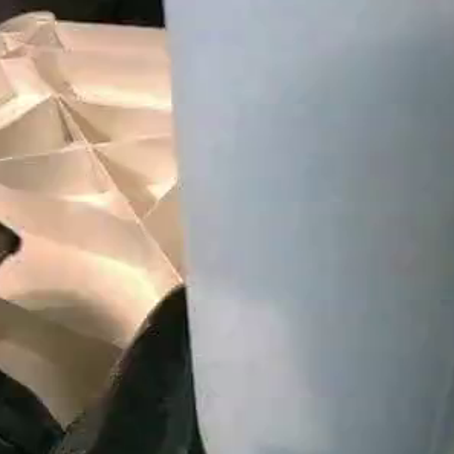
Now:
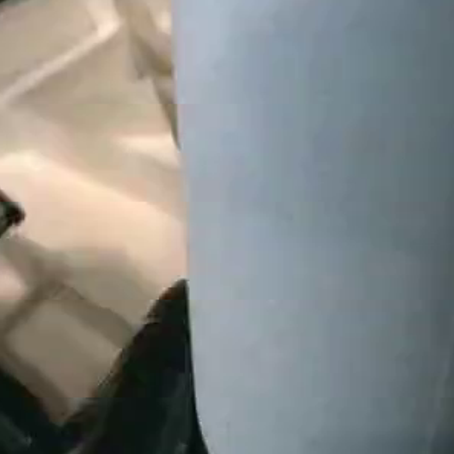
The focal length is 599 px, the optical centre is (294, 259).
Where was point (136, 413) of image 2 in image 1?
on the gripper
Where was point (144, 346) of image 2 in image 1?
on the gripper
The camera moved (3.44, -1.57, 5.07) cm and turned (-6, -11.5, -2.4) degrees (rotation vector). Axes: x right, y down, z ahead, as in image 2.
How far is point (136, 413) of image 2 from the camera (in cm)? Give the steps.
Same point in image 1: it moves with the camera, so can't triangulate
Depth by eye: about 6.7 cm
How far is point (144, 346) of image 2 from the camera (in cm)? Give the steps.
Same point in image 1: it moves with the camera, so can't triangulate
Depth by eye: about 7.7 cm
